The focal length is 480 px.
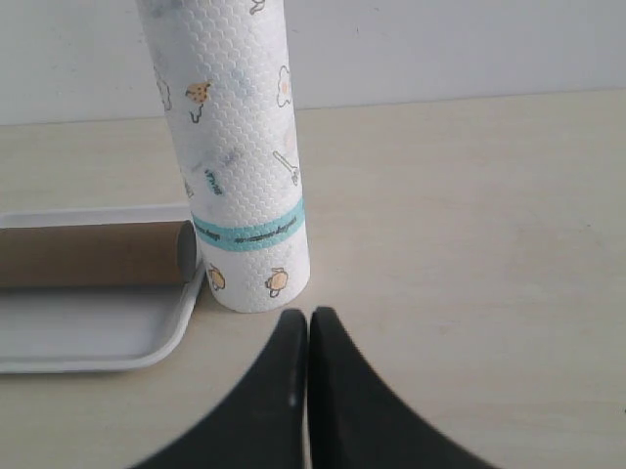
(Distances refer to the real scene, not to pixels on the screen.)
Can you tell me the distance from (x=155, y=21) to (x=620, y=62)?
1.968 feet

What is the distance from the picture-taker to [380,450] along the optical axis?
0.205ft

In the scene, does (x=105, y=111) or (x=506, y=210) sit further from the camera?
(x=105, y=111)

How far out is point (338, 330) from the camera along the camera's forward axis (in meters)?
0.101

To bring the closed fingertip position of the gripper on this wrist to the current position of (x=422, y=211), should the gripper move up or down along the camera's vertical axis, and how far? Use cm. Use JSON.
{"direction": "up", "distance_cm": 3.5}

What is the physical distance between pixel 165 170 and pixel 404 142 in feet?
0.927

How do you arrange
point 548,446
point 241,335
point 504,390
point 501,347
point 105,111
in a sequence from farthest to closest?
point 105,111 → point 241,335 → point 501,347 → point 504,390 → point 548,446

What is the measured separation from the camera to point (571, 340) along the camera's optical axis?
1.034ft

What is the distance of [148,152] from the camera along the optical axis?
24.07 inches

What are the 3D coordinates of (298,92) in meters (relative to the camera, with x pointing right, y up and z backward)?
(-0.018, 0.170, -0.667)

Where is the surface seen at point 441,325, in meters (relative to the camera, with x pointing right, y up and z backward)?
(0.090, -0.077, -0.335)

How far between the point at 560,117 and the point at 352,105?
0.260 meters

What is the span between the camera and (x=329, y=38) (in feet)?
2.040

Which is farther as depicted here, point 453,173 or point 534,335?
point 453,173

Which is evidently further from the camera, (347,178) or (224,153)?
(347,178)

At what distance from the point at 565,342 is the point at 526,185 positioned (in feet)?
0.640

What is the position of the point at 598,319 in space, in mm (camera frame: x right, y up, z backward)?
(192, -70, -327)

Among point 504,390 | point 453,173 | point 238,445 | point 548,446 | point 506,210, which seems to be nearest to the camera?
point 238,445

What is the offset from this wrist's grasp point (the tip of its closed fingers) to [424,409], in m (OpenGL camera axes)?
(0.067, -0.082, -0.165)

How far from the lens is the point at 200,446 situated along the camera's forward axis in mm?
63

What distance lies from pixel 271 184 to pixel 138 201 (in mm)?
257

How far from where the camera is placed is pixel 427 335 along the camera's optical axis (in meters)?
0.329

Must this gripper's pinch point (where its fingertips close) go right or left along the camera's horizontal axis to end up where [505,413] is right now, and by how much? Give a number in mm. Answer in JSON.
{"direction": "right", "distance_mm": 111}

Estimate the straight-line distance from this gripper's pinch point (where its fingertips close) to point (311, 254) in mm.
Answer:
294

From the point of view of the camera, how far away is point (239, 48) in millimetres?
259

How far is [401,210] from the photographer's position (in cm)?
45.4

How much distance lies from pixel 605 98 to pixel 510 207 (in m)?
0.289
